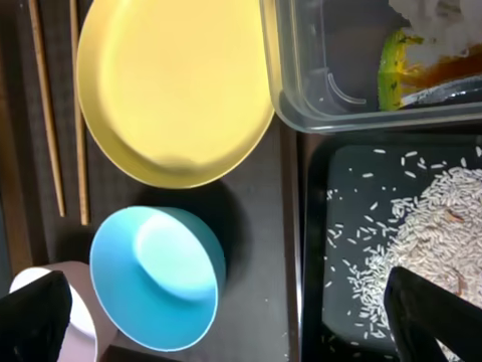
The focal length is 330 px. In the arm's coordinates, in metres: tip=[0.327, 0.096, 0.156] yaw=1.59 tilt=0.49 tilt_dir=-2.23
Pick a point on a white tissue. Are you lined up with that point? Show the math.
White tissue: at (455, 23)
Where the gripper would land: (304, 201)
Error right in the picture ≈ 0.077 m
Error up in the picture ≈ 0.103 m
Picture right, in the arm's axes = (cos(yaw), sin(yaw)) = (cos(1.59), sin(1.59)) = (-0.019, 1.000)
Picture up, in the arm's axes = (-sin(yaw), cos(yaw)) = (-1.000, -0.019)
Move = error right × picture right + error up × picture up = 0.077 × (-0.019, 1.000) + 0.103 × (-1.000, -0.019) = (-0.104, 0.075) m
New position = tip + move = (0.327, 0.096) + (-0.104, 0.075) = (0.223, 0.171) m
Distance to move = √((-0.104)² + 0.075²) = 0.128 m
Lined up (within 0.02 m)? 0.128 ≥ 0.02, so no
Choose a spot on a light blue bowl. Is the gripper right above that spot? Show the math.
Light blue bowl: at (158, 266)
Where the gripper would land: (304, 201)
Error right in the picture ≈ -0.134 m
Error up in the picture ≈ -0.075 m
Picture right, in the arm's axes = (cos(yaw), sin(yaw)) = (cos(1.59), sin(1.59)) = (-0.019, 1.000)
Picture up, in the arm's axes = (-sin(yaw), cos(yaw)) = (-1.000, -0.019)
Move = error right × picture right + error up × picture up = -0.134 × (-0.019, 1.000) + (-0.075) × (-1.000, -0.019) = (0.078, -0.133) m
New position = tip + move = (0.327, 0.096) + (0.078, -0.133) = (0.405, -0.037) m
Distance to move = √(0.078² + (-0.133)²) = 0.154 m
Lined up (within 0.02 m)? 0.154 ≥ 0.02, so no
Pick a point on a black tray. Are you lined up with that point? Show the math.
Black tray: at (441, 147)
Where the gripper would land: (304, 201)
Error right in the picture ≈ 0.085 m
Error up in the picture ≈ 0.041 m
Picture right, in the arm's axes = (cos(yaw), sin(yaw)) = (cos(1.59), sin(1.59)) = (-0.019, 1.000)
Picture up, in the arm's axes = (-sin(yaw), cos(yaw)) = (-1.000, -0.019)
Move = error right × picture right + error up × picture up = 0.085 × (-0.019, 1.000) + 0.041 × (-1.000, -0.019) = (-0.043, 0.084) m
New position = tip + move = (0.327, 0.096) + (-0.043, 0.084) = (0.284, 0.180) m
Distance to move = √((-0.043)² + 0.084²) = 0.094 m
Lined up (within 0.02 m)? 0.094 ≥ 0.02, so no
